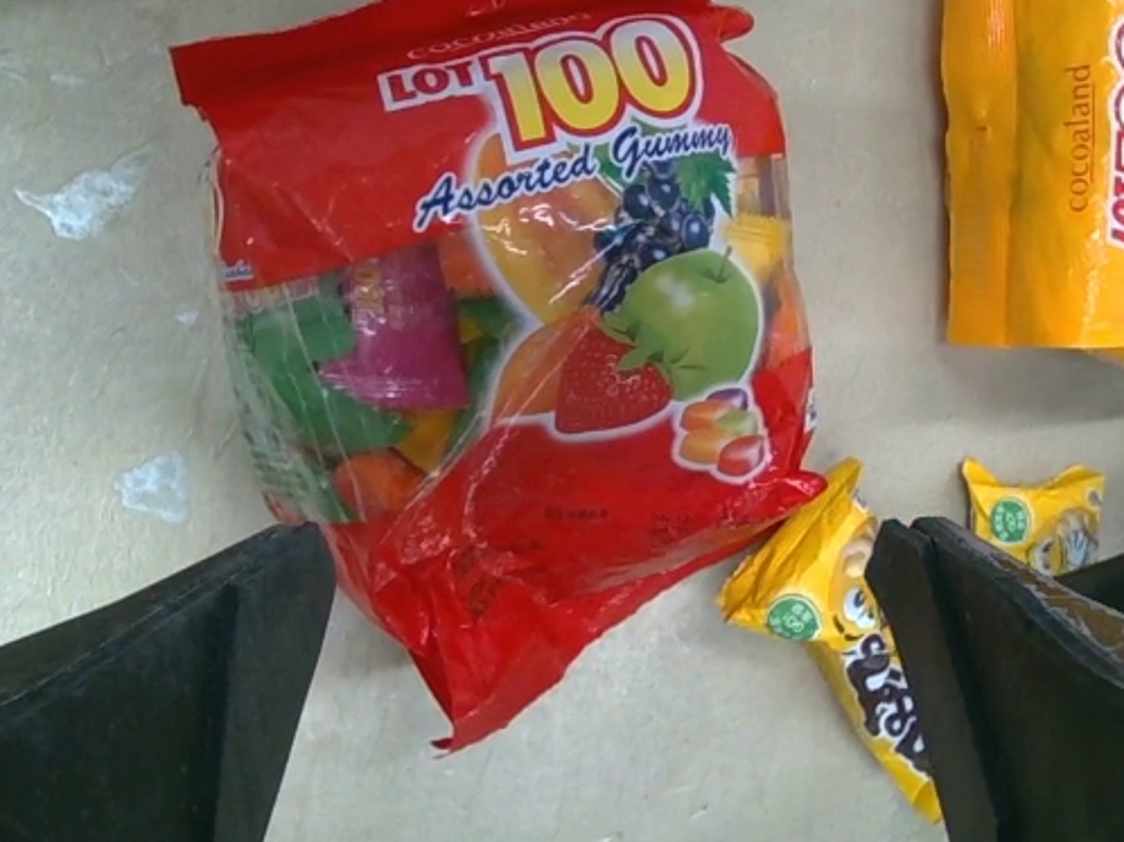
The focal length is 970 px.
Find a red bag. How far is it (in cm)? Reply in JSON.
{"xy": [524, 366], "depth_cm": 19.7}
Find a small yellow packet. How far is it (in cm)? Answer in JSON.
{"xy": [1037, 520], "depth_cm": 34.2}
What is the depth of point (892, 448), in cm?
33.3
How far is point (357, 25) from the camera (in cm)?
19.4
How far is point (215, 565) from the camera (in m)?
0.12
